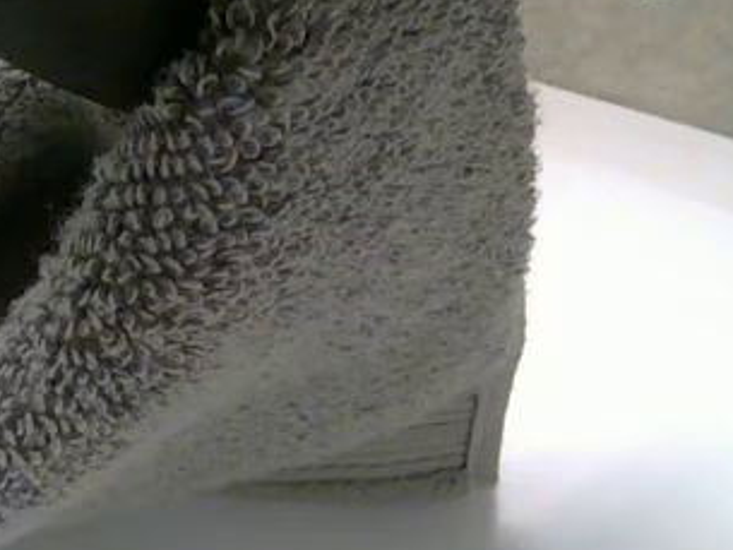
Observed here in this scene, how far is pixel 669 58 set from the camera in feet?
2.391

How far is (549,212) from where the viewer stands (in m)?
0.520

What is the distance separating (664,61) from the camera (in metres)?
0.732

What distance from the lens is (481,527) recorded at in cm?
26.6

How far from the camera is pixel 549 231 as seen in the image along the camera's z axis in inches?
19.29
